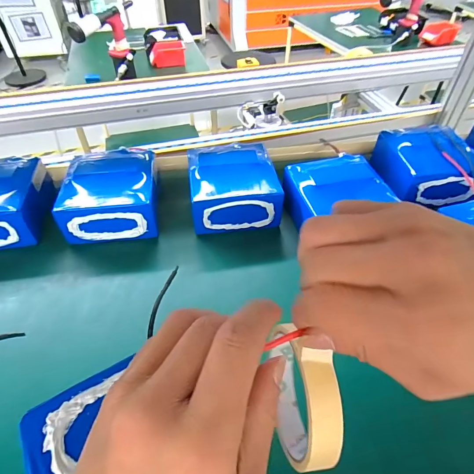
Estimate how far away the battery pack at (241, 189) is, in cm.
57.1
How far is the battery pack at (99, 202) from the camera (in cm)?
56.6
